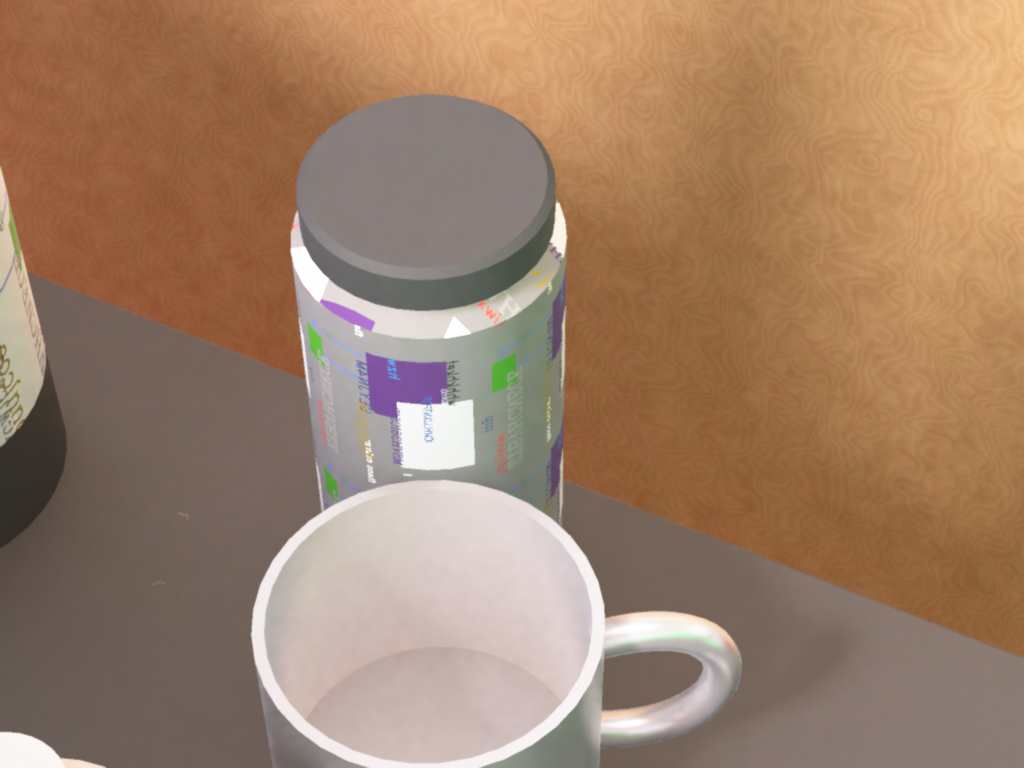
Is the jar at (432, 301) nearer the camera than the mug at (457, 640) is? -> yes
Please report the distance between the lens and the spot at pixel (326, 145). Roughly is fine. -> approximately 57 centimeters
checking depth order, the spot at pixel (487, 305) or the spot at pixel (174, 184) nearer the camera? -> the spot at pixel (487, 305)
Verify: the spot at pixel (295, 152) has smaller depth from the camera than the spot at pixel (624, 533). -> no
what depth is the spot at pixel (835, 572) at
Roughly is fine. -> approximately 127 centimeters
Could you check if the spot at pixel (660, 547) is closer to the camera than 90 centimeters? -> yes
